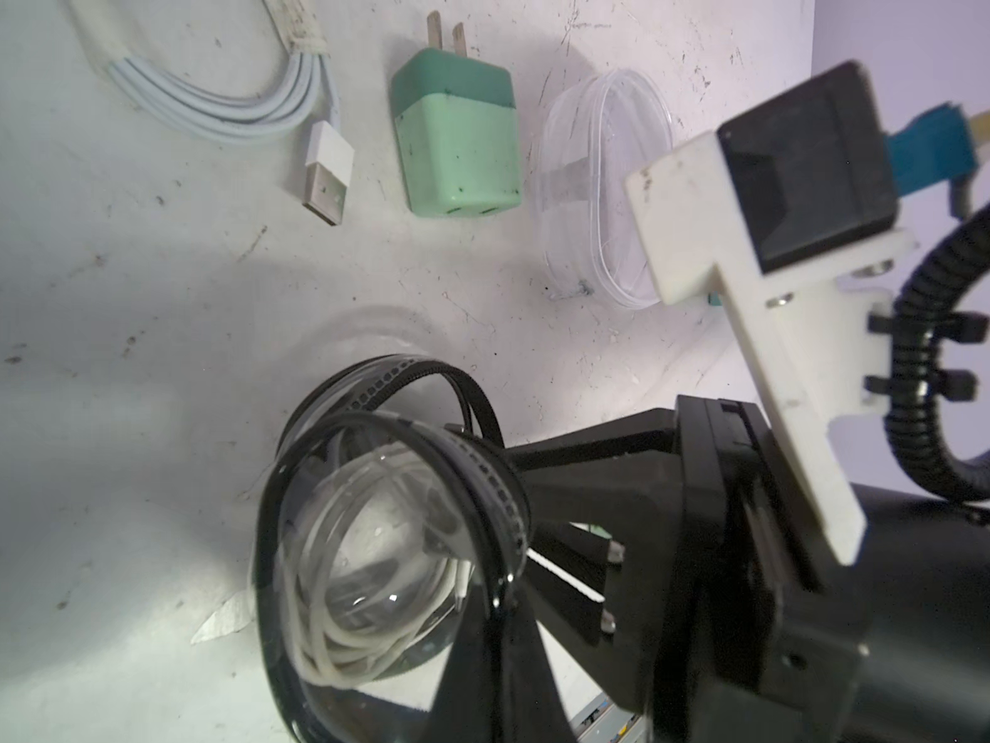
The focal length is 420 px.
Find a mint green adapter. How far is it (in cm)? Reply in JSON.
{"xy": [451, 92], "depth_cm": 13.8}
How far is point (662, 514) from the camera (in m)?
0.10
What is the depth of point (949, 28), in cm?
48.3
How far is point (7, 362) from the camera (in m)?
0.09
